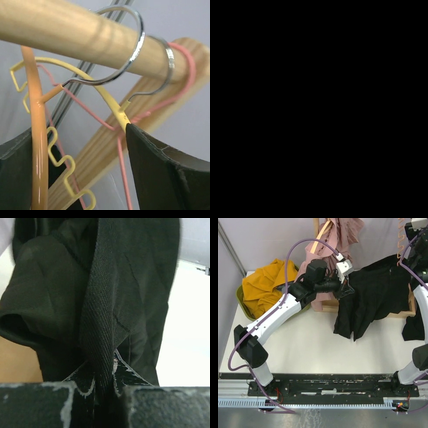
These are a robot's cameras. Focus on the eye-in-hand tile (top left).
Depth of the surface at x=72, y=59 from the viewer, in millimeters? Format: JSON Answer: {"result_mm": 498}
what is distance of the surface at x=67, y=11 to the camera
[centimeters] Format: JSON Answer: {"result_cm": 9.8}
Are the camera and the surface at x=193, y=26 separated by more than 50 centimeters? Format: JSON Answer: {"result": false}
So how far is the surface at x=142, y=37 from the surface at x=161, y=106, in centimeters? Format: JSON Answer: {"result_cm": 7.4}
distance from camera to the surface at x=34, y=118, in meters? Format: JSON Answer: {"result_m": 0.114}
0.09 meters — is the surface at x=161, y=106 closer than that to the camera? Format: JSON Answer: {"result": false}
